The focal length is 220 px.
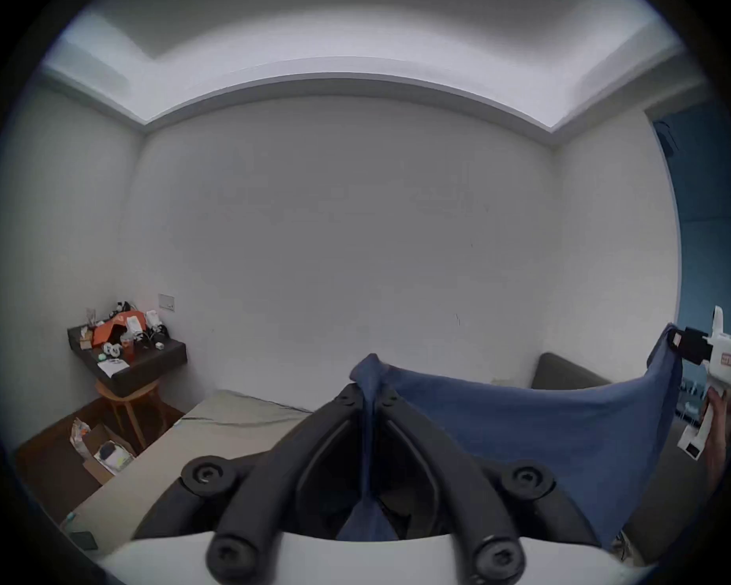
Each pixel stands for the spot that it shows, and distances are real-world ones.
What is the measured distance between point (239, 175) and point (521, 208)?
1.631m

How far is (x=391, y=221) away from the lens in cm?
105.9

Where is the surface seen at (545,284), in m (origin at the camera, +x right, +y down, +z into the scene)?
(1.092, -0.048, 1.080)

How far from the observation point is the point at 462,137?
100.5 cm

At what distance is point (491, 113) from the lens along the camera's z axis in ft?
2.983

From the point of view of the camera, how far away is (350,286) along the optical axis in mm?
1091

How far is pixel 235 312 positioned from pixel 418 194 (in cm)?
115.8

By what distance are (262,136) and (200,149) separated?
48.8cm

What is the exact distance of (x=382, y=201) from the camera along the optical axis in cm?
104.9

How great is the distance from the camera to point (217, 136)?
1.004m

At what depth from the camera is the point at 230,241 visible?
3.518 ft

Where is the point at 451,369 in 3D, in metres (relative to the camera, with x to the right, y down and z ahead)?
(0.473, 0.423, 1.131)

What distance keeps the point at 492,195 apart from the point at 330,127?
972mm

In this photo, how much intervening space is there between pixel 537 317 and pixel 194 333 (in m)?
2.107

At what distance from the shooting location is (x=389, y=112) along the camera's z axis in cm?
99.5

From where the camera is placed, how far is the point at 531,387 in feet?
3.636

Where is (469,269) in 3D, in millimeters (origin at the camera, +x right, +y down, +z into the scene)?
(538, -121, 1078)

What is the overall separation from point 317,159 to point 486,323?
4.130ft
